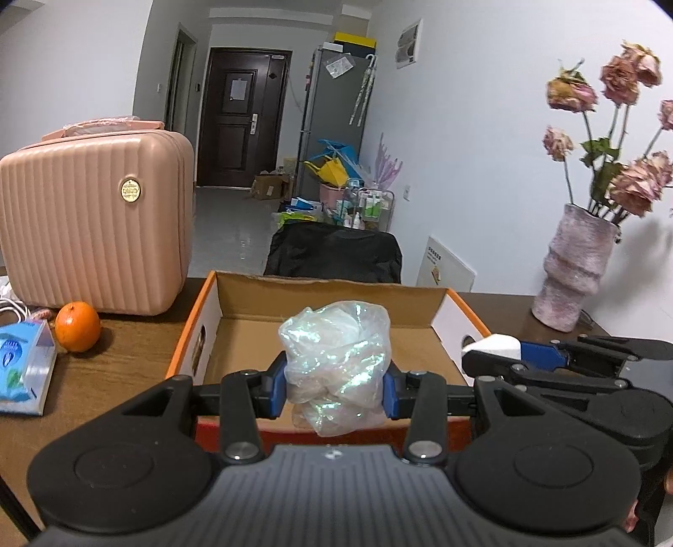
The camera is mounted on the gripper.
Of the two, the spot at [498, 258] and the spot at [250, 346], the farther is the spot at [498, 258].
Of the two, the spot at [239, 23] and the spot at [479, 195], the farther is the spot at [239, 23].
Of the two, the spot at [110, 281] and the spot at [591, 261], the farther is the spot at [591, 261].
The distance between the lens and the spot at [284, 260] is 117.1 cm.
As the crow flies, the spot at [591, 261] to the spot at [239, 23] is 485.8 cm.
